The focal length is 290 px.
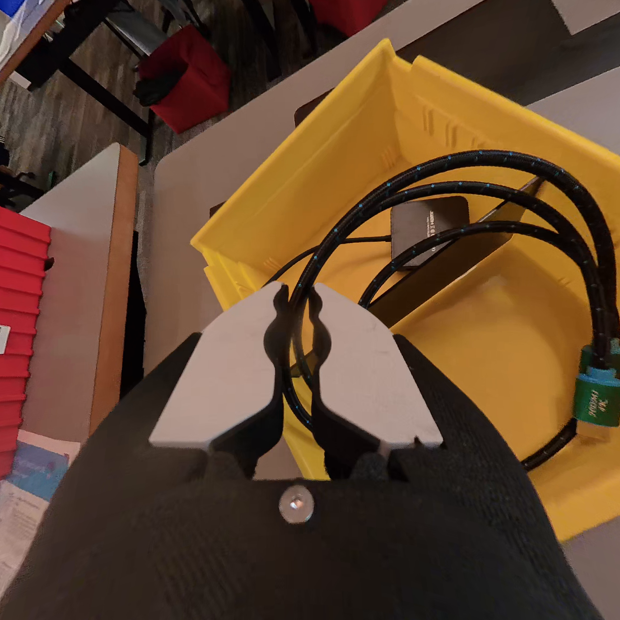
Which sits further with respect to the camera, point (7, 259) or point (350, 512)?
point (7, 259)

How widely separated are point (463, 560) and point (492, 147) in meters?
0.216

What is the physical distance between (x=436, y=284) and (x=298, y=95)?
322mm

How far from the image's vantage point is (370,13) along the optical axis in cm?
123.2

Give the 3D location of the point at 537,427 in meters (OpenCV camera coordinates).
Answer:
(0.154, 0.080, 0.205)

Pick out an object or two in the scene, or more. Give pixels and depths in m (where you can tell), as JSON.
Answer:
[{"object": "black box", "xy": [429, 228]}, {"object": "braided cable", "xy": [491, 185]}, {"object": "yellow bin", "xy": [327, 171], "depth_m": 0.258}]

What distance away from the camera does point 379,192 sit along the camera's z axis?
0.126m

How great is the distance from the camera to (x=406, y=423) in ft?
0.226

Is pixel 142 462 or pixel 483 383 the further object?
pixel 483 383

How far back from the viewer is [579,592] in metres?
0.046

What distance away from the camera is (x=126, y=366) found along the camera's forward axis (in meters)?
0.411

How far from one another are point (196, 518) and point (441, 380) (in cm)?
6.6

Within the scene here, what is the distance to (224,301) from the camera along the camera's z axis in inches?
8.65

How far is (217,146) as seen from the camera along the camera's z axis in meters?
0.427

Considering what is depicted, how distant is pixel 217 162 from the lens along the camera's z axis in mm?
419

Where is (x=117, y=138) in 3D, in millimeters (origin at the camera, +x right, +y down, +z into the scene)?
(-1464, -1307, 2121)

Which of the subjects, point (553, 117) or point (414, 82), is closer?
point (414, 82)

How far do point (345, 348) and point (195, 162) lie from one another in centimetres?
46.8
